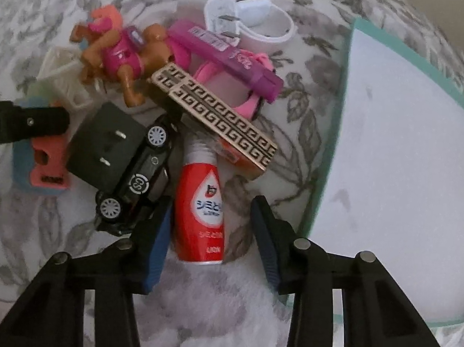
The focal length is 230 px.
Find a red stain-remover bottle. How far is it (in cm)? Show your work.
Position in the image: (198, 198)
Opposite edges: (175, 198), (221, 198)
Apparent span = 221 − 175 = 46 px
Real span ≈ 2.3 cm
Distance from the camera = focal length × real span ÷ apparent span = 230 × 2.3 ÷ 46 = 11.5 cm
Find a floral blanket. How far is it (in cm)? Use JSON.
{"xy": [222, 313], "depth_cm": 10.3}
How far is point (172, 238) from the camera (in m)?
0.117
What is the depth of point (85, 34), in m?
0.102
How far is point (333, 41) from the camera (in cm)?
18.1
